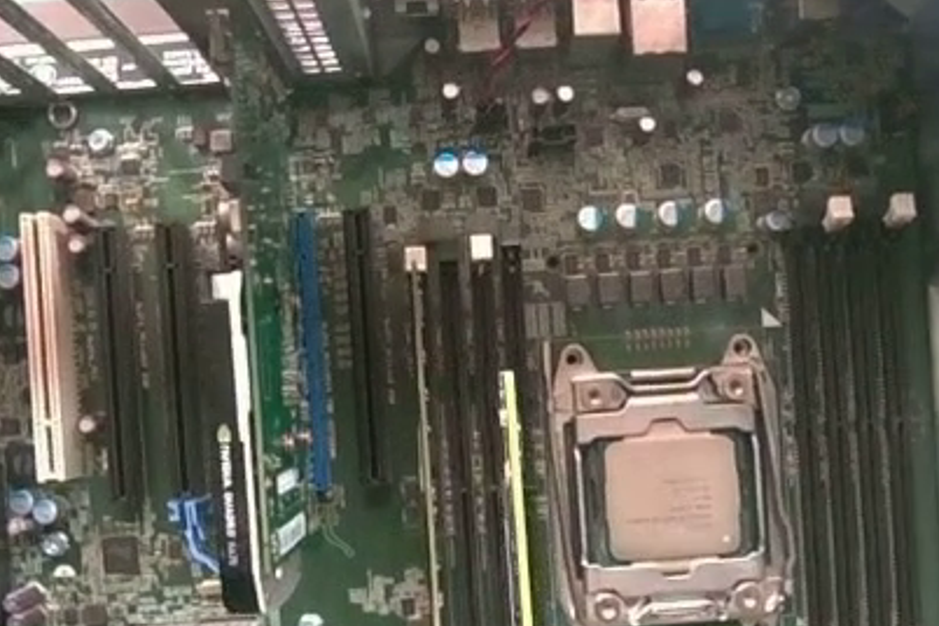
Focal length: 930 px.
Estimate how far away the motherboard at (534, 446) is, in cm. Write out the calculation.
Physical span ~ 30.4 cm
Edge pixels: (10, 487), (927, 417)
Span in the image = sqrt((927 - 10)**2 + (487 - 417)**2) = 920 px
Depth = focal length * physical span / span in the image = 930 * 30.4 / 920 = 30.7 cm
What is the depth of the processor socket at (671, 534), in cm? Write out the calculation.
Physical span ~ 8.3 cm
Edge pixels: (660, 370), (678, 624)
Span in the image = sqrt((678 - 660)**2 + (624 - 370)**2) = 255 px
Depth = focal length * physical span / span in the image = 930 * 8.3 / 255 = 30.3 cm
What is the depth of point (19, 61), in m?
0.268
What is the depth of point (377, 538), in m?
0.307
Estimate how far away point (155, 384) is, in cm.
30.5
